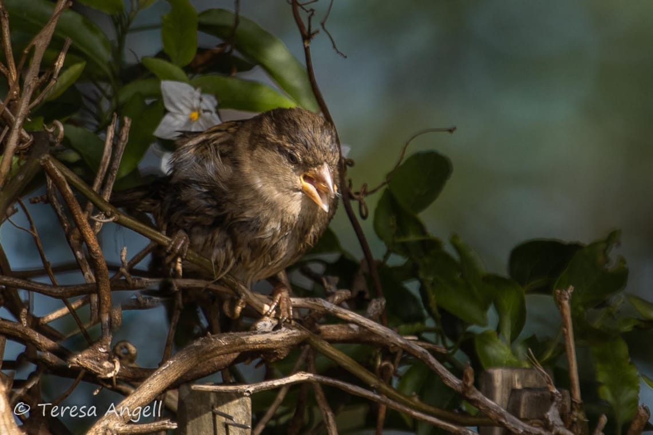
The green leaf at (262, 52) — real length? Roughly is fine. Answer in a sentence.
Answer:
I'd put the green leaf at (262, 52) at 0.06 m.
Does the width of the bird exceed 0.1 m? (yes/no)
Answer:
no
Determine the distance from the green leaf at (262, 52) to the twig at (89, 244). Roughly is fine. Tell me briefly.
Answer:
Somewhere around 0.16 m.
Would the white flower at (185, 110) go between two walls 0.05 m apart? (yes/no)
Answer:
yes
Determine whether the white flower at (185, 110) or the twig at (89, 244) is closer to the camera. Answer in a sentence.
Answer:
I'd say the twig.
